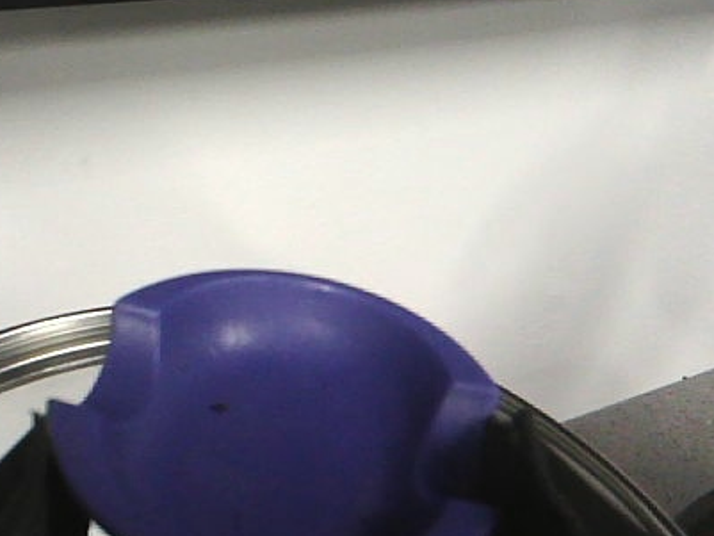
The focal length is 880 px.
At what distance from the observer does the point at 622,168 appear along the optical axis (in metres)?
0.506

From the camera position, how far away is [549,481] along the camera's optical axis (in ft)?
0.311

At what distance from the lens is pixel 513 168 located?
0.461 meters

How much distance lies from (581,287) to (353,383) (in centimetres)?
43.2

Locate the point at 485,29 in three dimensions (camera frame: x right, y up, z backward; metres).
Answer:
(0.060, 0.111, -0.411)

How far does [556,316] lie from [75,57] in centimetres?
33.0

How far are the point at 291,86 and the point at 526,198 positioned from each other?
0.164 metres

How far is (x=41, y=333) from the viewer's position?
169 millimetres

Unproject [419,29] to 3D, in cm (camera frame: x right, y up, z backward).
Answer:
(2.8, 10.7, -39.2)

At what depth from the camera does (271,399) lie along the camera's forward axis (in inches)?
4.81

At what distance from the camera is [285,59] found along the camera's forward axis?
36.2cm

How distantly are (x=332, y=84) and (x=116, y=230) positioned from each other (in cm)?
11.2

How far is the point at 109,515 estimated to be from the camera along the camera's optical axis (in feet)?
0.293

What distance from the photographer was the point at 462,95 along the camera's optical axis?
422 mm

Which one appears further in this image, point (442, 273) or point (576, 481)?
point (442, 273)

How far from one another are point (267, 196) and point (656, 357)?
33.9 centimetres

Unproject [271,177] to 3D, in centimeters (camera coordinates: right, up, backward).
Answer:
(-3.8, 4.0, -38.4)

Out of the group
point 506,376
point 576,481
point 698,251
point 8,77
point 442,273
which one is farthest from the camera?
point 698,251

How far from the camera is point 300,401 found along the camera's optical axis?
0.402 feet

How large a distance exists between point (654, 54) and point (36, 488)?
0.455 meters

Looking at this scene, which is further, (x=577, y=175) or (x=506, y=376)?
(x=506, y=376)

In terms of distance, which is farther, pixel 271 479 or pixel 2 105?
pixel 2 105

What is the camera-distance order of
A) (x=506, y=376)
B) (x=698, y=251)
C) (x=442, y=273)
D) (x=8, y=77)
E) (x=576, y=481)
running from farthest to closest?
1. (x=698, y=251)
2. (x=506, y=376)
3. (x=442, y=273)
4. (x=8, y=77)
5. (x=576, y=481)
